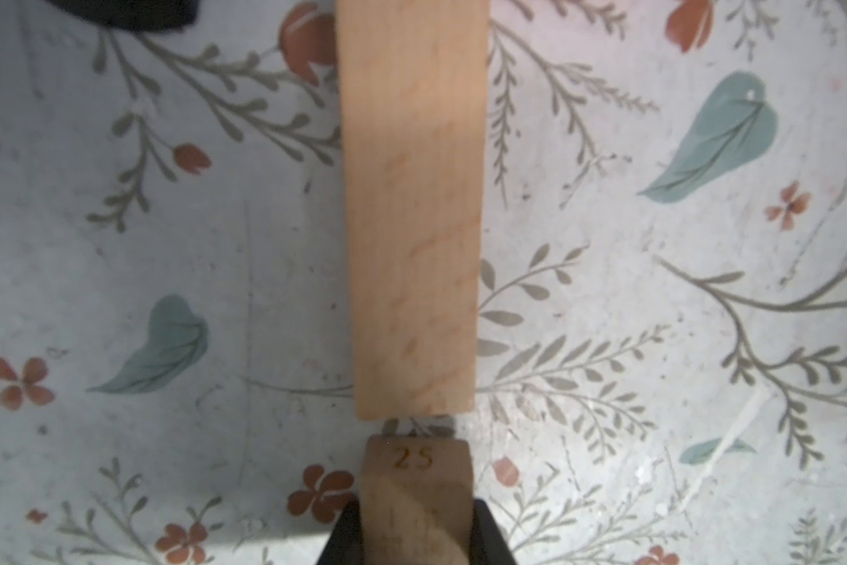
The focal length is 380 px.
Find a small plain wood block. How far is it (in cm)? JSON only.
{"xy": [412, 17], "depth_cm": 5.9}
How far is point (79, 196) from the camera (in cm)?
7.1
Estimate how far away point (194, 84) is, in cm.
6.9
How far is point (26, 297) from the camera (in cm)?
7.4
